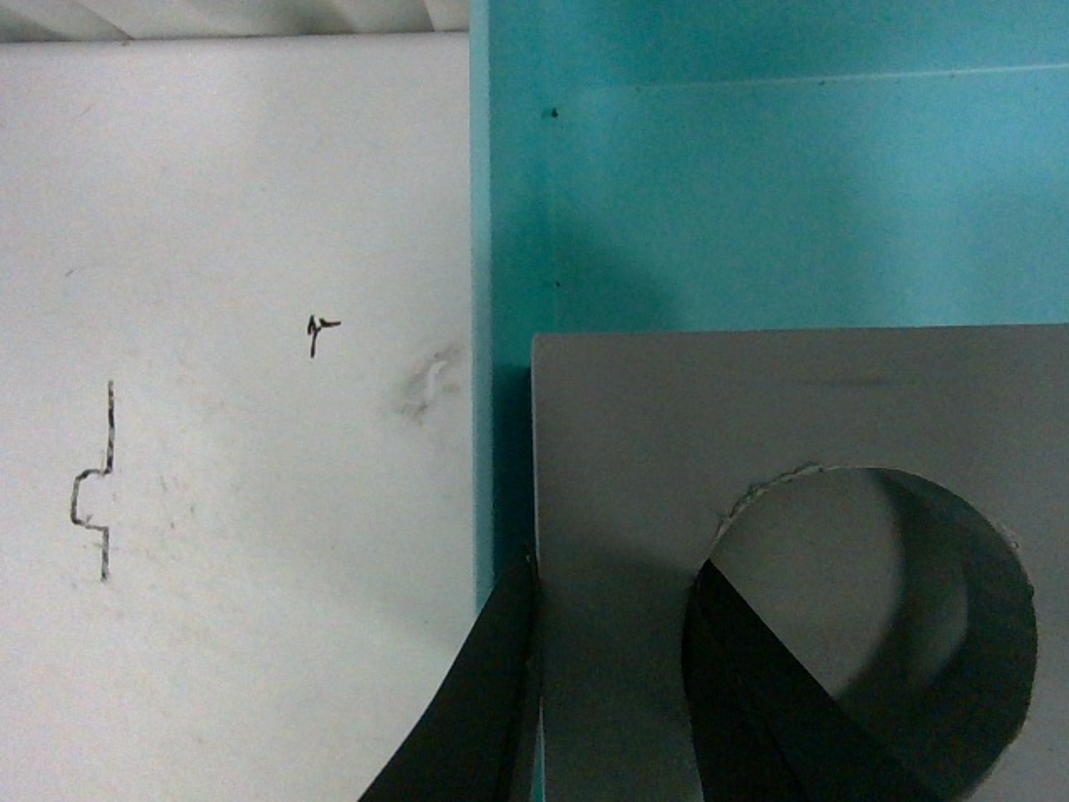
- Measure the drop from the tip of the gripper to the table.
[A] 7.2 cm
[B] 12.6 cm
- B
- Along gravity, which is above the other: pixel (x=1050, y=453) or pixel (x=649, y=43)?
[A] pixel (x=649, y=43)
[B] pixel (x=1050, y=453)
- B
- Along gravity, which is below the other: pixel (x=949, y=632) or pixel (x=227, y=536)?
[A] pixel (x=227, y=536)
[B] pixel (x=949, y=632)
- A
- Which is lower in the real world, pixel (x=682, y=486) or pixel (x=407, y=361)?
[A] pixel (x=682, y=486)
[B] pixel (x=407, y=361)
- B
